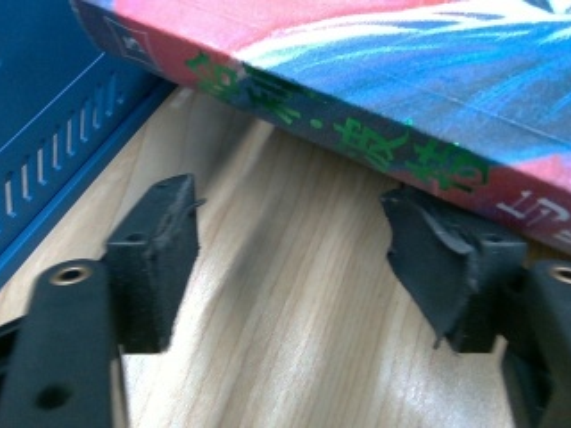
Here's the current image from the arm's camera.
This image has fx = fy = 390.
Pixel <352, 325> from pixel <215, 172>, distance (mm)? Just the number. 71
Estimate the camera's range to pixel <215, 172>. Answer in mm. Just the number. 140
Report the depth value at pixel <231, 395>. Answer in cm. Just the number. 10.5
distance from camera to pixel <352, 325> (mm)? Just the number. 116
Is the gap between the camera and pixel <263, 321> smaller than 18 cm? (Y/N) Y
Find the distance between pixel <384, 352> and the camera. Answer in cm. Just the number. 11.3
